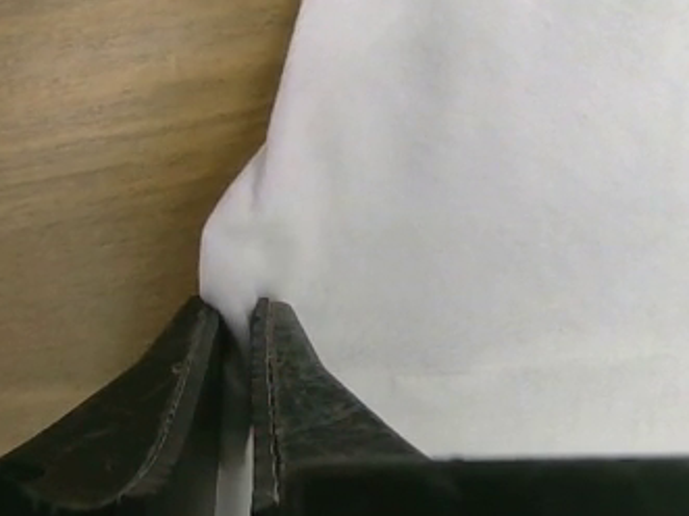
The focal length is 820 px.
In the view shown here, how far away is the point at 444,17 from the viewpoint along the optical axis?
0.139m

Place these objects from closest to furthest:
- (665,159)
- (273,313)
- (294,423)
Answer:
(294,423) < (273,313) < (665,159)

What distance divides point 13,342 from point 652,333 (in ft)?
0.404

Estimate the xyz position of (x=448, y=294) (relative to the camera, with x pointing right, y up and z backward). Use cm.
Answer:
(1.9, -0.7, -15.5)

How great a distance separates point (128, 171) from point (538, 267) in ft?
0.255

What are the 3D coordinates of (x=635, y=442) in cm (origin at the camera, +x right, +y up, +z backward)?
(5.9, -3.7, -17.2)

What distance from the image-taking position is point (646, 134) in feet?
0.492

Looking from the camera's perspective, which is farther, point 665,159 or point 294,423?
point 665,159

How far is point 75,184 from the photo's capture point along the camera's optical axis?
5.64 inches

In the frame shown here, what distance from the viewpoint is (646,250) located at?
0.517 ft

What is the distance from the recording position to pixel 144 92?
139 mm

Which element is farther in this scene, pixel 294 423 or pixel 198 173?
pixel 198 173

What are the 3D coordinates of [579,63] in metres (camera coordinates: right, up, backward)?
(0.041, 0.034, -0.144)

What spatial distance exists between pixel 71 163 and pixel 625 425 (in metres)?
0.120

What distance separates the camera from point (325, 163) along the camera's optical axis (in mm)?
144

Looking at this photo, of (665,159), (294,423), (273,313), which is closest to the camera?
(294,423)

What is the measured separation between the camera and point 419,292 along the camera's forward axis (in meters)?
0.155

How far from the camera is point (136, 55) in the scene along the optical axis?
5.41 inches

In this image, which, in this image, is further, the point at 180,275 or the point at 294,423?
the point at 180,275

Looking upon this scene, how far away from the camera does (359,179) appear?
0.146 meters

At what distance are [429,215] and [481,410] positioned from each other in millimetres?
42

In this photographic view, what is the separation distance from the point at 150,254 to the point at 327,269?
3.3cm

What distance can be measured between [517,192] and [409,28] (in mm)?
36
